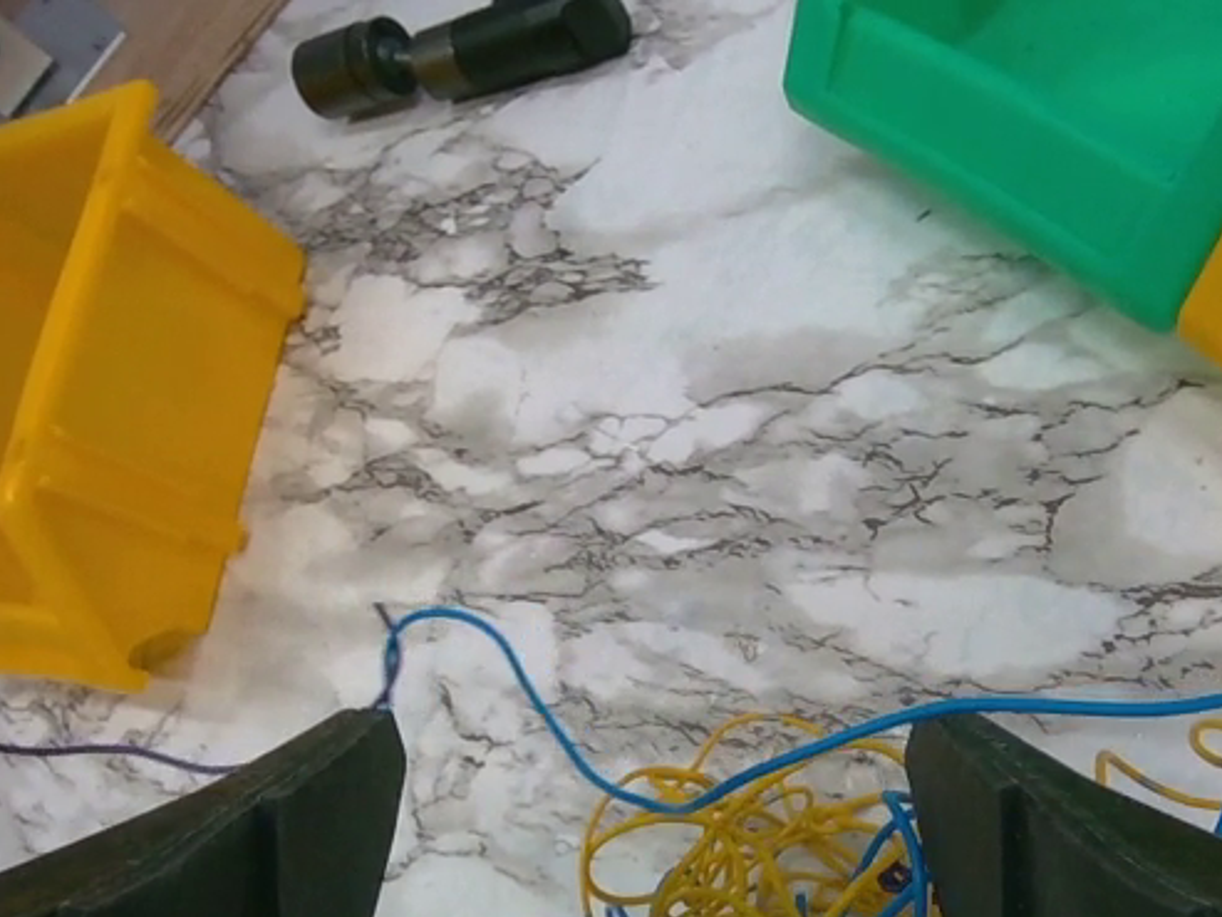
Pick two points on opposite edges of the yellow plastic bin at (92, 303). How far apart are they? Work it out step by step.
Real span ≈ 18.1 cm
Opposite edges: (97, 97), (97, 685)
Span in pixels = 685 - 97 = 588 px
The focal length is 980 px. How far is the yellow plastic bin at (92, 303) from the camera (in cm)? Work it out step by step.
Depth = focal length × real span / span in pixels = 980 × 18.1 / 588 = 30.2 cm
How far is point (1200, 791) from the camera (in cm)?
19.4
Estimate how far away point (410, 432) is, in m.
0.31
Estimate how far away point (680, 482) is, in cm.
26.5
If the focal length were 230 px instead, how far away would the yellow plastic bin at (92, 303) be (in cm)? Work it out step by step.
Depth = focal length × real span / span in pixels = 230 × 18.1 / 588 = 7.1 cm
